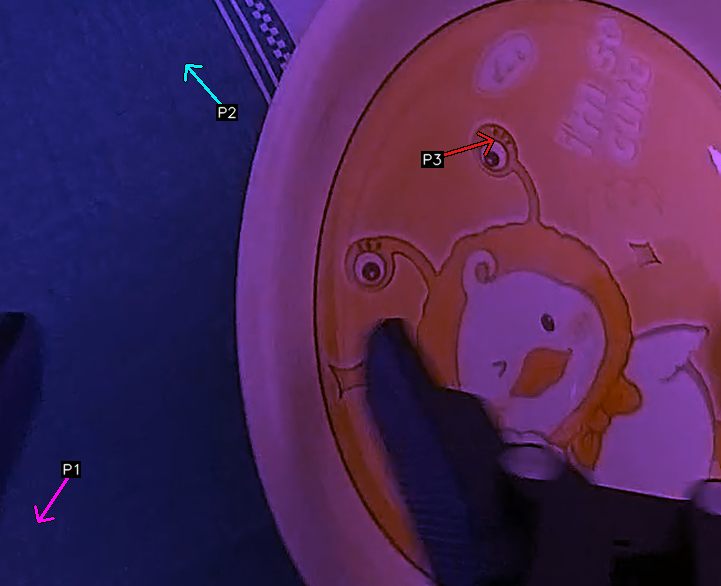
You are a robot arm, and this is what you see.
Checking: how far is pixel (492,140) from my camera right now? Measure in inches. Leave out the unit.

5.9

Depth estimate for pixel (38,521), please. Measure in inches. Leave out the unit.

5.3

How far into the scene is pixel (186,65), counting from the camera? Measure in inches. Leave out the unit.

6.0

